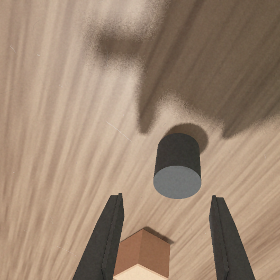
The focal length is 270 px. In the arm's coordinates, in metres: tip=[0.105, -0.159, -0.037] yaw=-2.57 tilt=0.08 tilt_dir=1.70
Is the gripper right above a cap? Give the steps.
Cap: at (177, 166)
Spot straight below the gripper: (169, 175)
Offset right in the picture ≈ 0.005 m
Offset up in the picture ≈ 0.008 m
Picture right, in the arm's axes = (cos(yaw), sin(yaw)) = (cos(-2.57), sin(-2.57)) = (-0.841, -0.541)
Picture up, in the arm's axes = (-sin(yaw), cos(yaw)) = (0.541, -0.841)
Move = offset right × picture right + offset up × picture up = 0.005 × (-0.841, -0.541) + 0.008 × (0.541, -0.841) = (0.000, -0.009) m
Goal = tip + move = (0.105, -0.159) + (0.000, -0.009) = (0.105, -0.168) m
Length of the move = √(0.000² + (-0.009)²) = 0.009 m
Lined up (within 0.02 m)? 0.009 < 0.02, so yes
